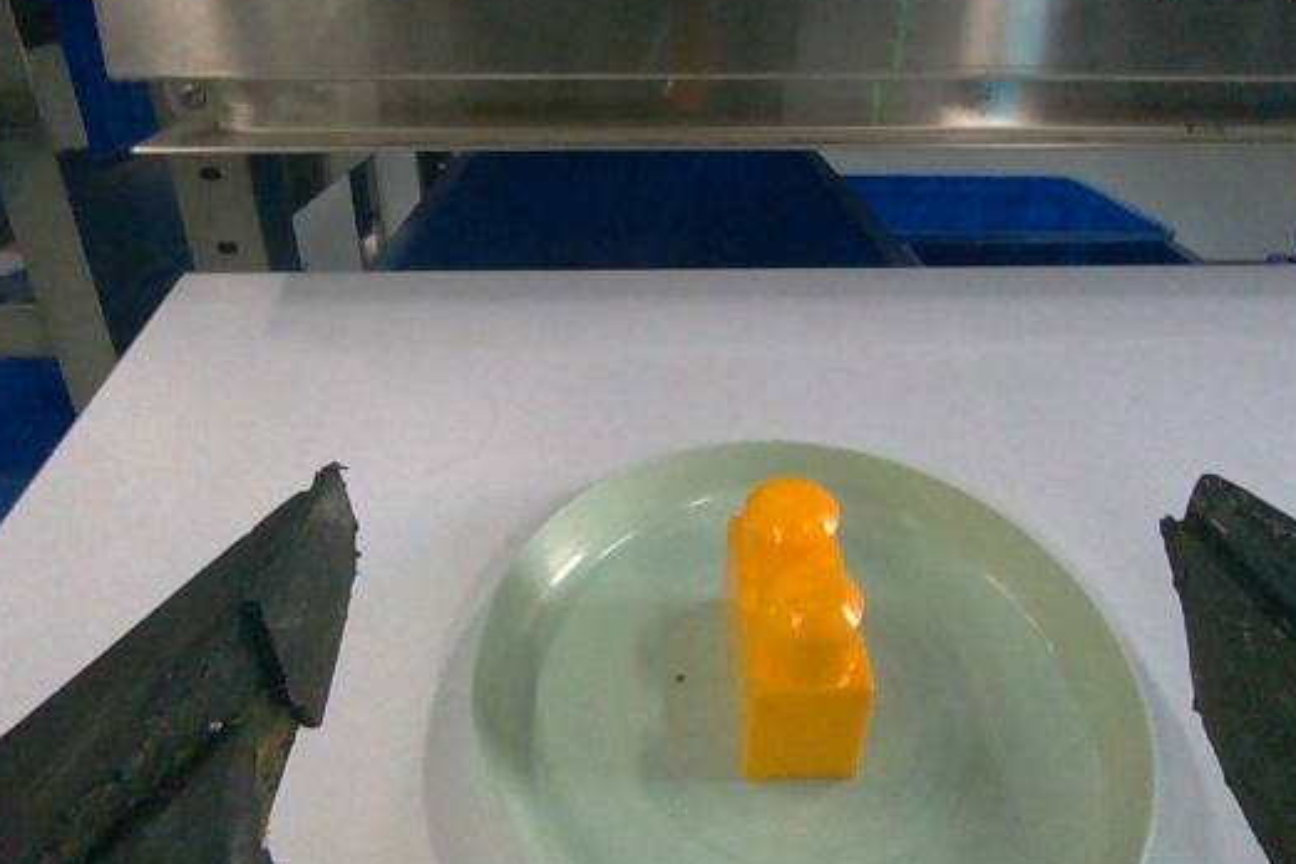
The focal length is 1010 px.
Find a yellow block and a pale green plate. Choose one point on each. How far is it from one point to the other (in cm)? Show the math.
Yellow block: at (798, 639), depth ≈ 24.6 cm
Pale green plate: at (1046, 731), depth ≈ 27.6 cm
Offset in the image plane ≈ 8.0 cm
Depth offset = 27.6 - 24.6 = 3.0 cm
Distance = sqrt(offset in the image plane^2 + depth offset^2) = sqrt(8.0^2 + 3.0^2) = 8.5 cm
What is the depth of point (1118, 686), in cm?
27.3
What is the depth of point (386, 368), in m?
0.430
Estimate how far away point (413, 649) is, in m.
0.297
